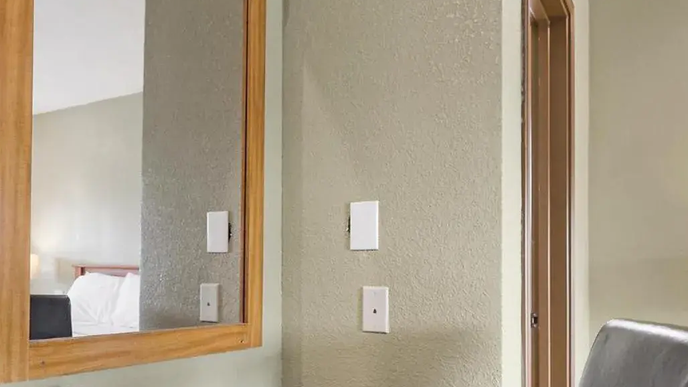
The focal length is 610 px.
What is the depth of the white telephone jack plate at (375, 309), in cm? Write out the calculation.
Endpoints: (375, 286), (375, 333)
Actual size ≈ 11.6 cm
Apparent size = 333 - 286 = 47 px
Depth = focal length * actual size / apparent size = 610 * 11.6 / 47 = 150.6 cm
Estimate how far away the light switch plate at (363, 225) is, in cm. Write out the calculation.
Endpoints: (364, 201), (363, 251)
Actual size ≈ 12.3 cm
Apparent size = sqrt((364 - 363)^2 + (251 - 201)^2) = 50 px
Depth = focal length * actual size / apparent size = 610 * 12.3 / 50 = 150.1 cm
